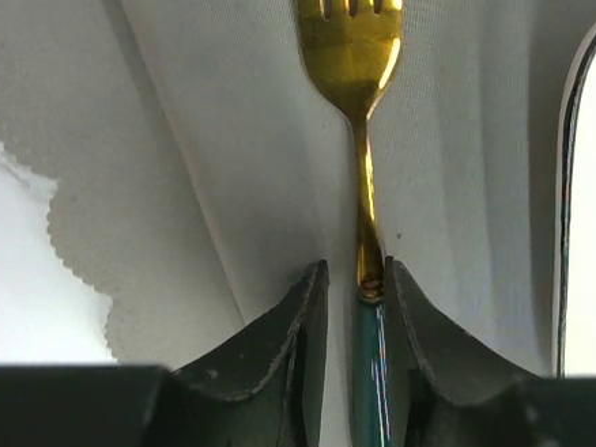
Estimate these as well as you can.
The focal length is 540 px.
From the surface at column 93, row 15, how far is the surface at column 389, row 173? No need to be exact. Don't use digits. eight centimetres
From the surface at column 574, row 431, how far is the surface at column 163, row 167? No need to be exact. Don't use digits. twelve centimetres
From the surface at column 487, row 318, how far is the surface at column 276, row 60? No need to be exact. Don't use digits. eleven centimetres
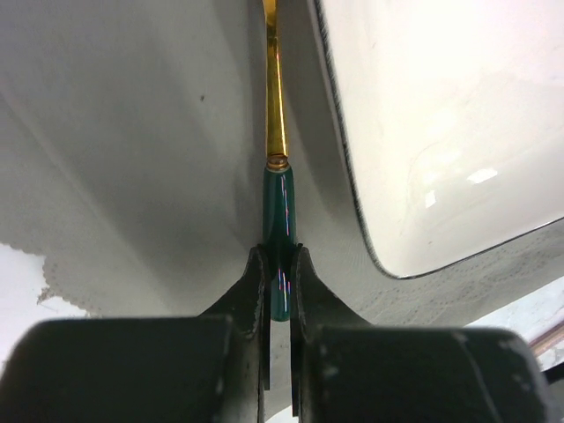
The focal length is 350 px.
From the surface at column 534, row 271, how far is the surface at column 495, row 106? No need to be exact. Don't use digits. fourteen centimetres
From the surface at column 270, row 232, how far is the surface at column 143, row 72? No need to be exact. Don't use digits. seven centimetres
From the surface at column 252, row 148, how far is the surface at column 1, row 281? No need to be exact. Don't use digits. eleven centimetres
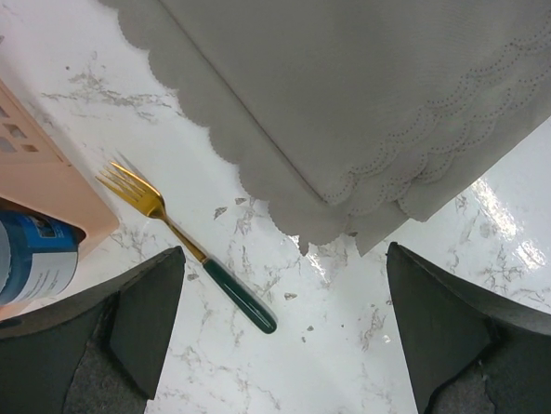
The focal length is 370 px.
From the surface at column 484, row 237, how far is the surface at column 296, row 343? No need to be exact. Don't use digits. eighteen centimetres
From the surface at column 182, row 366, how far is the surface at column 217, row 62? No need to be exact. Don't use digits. twenty-six centimetres
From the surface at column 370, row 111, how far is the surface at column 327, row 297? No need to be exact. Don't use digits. fifteen centimetres
